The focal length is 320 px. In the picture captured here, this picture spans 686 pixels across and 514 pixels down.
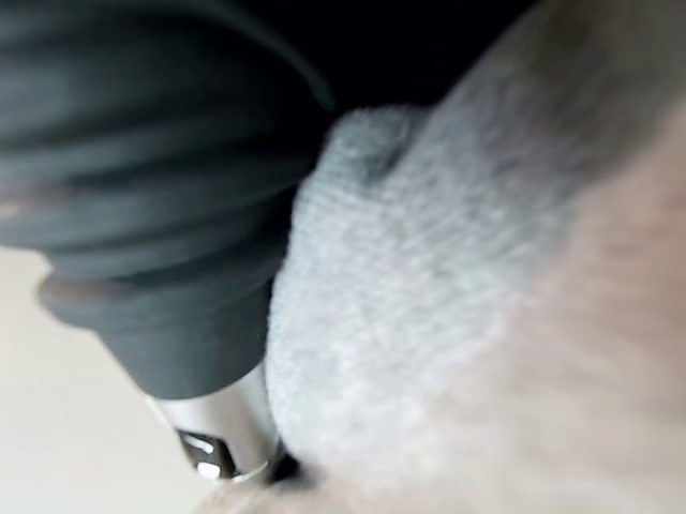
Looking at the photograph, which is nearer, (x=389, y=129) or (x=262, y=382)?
(x=389, y=129)

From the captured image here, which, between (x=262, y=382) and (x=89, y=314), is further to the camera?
(x=262, y=382)

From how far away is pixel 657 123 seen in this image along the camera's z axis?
2.91 inches

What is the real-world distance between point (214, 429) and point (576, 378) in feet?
0.345

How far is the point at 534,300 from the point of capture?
0.061 m

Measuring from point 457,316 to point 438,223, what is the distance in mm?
38

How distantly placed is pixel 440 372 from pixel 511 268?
2.6 centimetres

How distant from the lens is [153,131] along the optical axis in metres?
0.053

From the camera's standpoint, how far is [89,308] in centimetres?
6.7

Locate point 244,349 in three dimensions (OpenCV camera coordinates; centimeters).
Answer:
(-2.4, 2.1, 8.4)

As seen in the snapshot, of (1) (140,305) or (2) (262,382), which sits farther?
(2) (262,382)

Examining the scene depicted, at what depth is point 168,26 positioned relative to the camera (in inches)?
1.81

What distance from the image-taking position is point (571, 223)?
2.34 inches

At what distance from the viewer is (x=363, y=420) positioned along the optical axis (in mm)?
84

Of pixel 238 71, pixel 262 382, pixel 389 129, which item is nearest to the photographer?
pixel 238 71

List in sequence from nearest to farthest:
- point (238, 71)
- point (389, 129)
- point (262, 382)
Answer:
1. point (238, 71)
2. point (389, 129)
3. point (262, 382)

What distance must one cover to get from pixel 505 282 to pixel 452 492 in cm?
4.5

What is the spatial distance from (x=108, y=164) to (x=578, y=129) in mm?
109

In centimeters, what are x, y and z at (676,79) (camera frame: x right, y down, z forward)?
(7.8, -4.3, 7.1)

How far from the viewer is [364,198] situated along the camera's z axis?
0.258ft

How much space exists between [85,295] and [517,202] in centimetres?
8.9

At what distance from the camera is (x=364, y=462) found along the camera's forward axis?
0.084 metres

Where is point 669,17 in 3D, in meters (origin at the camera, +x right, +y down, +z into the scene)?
(0.078, -0.059, 0.071)
